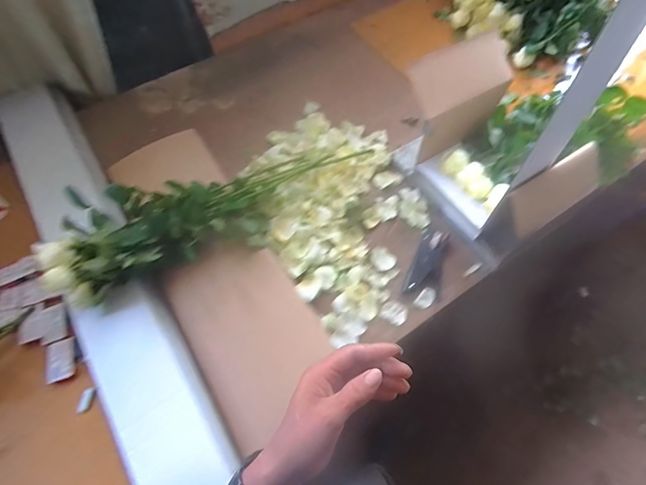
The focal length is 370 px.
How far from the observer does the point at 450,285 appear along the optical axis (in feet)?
2.316

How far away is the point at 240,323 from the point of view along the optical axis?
0.700m

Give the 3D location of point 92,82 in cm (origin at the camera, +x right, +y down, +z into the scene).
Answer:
(-62.2, -43.3, 102.1)

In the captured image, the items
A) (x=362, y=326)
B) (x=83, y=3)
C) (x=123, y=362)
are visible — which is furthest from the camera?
(x=83, y=3)

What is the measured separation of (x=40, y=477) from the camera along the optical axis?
604 mm

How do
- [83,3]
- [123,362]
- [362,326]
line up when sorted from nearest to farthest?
[123,362] → [362,326] → [83,3]

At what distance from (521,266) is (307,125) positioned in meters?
0.969

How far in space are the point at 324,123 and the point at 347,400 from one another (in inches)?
27.69

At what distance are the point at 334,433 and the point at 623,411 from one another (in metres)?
1.392

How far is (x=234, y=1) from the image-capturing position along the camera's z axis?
98.1 centimetres

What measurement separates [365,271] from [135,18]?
33.04 inches

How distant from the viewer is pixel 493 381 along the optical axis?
4.222 feet

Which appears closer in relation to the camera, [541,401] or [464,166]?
[464,166]

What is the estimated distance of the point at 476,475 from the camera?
3.950 ft

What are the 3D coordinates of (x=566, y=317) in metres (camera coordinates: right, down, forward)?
(0.906, 0.278, 1.341)

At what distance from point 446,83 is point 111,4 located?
0.787 meters

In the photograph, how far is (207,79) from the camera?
40.34 inches

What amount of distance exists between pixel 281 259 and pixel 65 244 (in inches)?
14.29

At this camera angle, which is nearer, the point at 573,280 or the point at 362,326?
the point at 362,326

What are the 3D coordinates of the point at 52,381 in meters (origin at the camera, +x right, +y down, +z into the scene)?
(-0.456, 0.235, 0.640)

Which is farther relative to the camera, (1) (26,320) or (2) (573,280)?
(2) (573,280)

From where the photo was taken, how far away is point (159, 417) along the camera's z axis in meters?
0.582

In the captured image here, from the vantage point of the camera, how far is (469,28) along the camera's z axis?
100.5 cm
